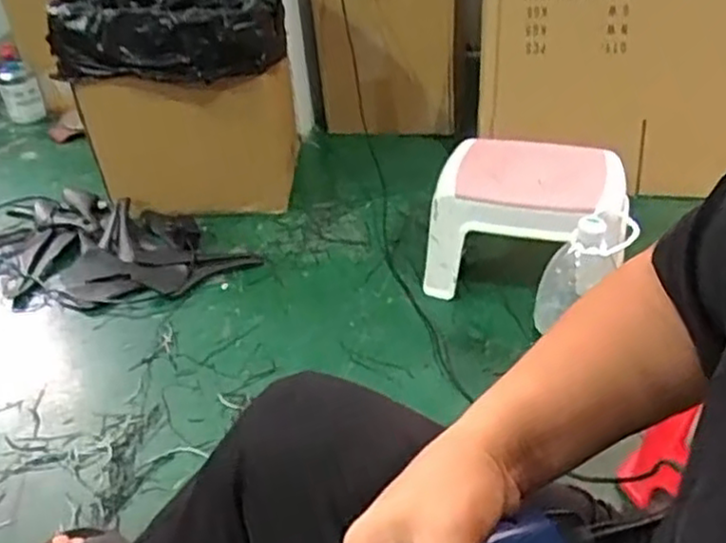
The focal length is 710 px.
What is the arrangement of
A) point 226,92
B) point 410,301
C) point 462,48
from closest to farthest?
point 410,301
point 226,92
point 462,48

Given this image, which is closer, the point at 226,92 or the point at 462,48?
the point at 226,92

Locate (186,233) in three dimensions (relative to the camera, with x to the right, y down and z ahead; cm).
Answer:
(-34.1, -7.4, 138.1)

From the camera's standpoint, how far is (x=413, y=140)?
1637mm

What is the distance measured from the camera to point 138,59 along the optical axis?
1228 millimetres

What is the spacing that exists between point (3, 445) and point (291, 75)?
0.926 m

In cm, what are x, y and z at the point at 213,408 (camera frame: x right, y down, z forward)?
(-22.1, 20.2, 105.3)

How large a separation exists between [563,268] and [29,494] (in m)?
0.749

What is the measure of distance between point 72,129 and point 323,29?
0.655 m

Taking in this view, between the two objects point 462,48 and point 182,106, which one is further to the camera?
point 462,48

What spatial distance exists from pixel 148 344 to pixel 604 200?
2.486ft

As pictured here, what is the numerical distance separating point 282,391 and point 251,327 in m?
0.671

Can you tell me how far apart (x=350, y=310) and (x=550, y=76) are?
23.97 inches

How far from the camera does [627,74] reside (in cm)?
135.8

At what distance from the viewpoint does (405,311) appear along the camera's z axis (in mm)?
1200

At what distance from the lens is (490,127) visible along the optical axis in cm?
139.5

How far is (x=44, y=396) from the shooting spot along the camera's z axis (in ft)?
3.578

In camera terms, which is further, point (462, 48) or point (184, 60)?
point (462, 48)

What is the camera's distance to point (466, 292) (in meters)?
1.199

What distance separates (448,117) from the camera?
1691mm

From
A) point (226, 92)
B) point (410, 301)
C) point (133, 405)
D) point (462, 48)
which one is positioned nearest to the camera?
point (133, 405)

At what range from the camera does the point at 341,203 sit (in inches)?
58.49

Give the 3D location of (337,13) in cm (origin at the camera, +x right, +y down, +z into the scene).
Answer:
(-5.7, -58.9, 163.0)
